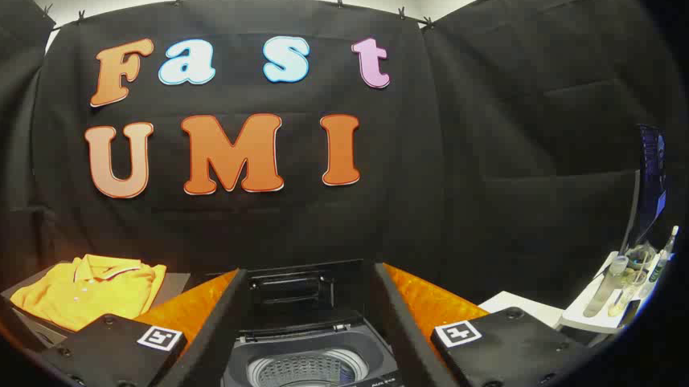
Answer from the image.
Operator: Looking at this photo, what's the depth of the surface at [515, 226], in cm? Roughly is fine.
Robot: Around 93 centimeters.
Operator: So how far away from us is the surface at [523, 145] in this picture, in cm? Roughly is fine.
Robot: Around 88 centimeters.
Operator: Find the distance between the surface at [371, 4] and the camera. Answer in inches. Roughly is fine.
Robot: Around 49 inches.
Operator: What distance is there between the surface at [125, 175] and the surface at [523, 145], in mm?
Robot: Around 1599 millimeters.
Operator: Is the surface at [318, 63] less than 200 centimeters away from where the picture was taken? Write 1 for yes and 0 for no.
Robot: 1
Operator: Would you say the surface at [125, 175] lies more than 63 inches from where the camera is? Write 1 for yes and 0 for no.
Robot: 0
